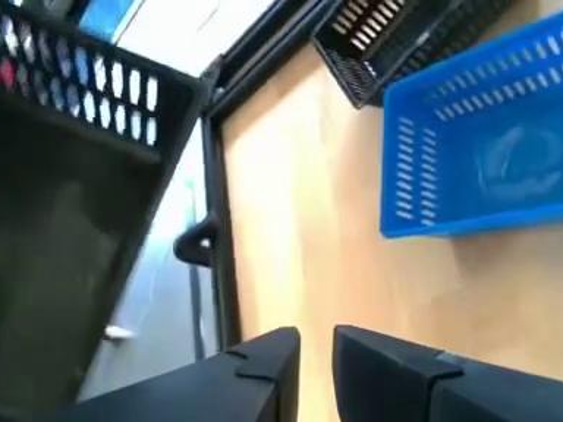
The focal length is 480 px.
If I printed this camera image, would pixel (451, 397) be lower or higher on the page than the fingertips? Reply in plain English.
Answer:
Pixel (451, 397) is lower in the camera image.
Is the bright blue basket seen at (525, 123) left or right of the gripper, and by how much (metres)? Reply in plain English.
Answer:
I'd say 0.166 m right.
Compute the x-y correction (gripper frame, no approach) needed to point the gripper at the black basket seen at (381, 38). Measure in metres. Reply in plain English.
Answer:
That's 0.093 m right and 0.109 m up.
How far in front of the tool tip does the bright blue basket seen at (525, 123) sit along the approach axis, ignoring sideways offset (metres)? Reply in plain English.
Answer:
0.248 m more.
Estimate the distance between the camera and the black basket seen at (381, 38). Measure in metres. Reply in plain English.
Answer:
Depth: 0.450 m.
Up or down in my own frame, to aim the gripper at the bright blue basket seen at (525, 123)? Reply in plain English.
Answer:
Go up.
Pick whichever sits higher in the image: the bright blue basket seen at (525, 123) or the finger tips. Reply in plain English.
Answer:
The bright blue basket seen at (525, 123) is higher in the image.
